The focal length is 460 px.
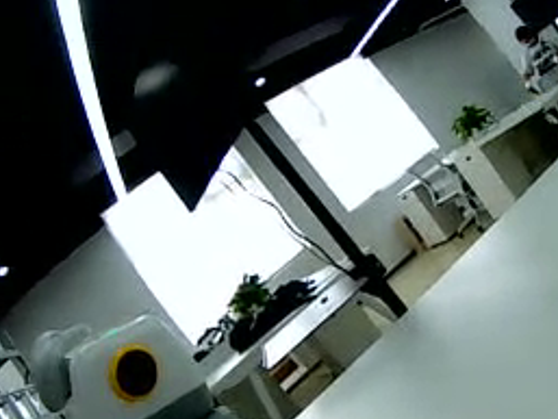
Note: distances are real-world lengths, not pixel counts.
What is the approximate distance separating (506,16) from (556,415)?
590.2 cm

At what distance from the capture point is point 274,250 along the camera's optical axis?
15.817ft

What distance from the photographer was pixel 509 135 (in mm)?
3769

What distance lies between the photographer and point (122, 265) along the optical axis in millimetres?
4614

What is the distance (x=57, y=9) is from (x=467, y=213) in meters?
4.192

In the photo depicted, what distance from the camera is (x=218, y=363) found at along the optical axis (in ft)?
8.633

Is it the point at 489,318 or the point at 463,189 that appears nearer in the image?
the point at 489,318

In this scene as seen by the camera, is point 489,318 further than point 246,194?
No

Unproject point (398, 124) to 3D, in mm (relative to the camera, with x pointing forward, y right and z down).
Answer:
(5636, 1478, -1103)

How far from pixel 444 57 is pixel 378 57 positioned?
99.0 cm

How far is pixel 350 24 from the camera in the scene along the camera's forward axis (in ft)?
17.479

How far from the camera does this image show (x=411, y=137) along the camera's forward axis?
5615 millimetres

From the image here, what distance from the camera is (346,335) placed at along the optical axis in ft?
9.922

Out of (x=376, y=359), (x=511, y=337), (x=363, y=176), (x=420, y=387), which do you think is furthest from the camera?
(x=363, y=176)

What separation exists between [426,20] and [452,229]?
3202 mm

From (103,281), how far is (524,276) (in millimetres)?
4580

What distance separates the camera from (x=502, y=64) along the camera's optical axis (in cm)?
608.6

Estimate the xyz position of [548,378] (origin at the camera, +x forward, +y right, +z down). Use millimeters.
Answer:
(351, 247, 156)

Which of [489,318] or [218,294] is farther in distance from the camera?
[218,294]

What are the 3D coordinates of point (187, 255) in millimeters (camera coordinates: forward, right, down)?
(4711, -960, 450)

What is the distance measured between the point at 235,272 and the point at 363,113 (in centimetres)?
253.6

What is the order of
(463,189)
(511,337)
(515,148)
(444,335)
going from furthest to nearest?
(463,189) → (515,148) → (444,335) → (511,337)

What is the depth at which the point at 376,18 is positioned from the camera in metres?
5.166
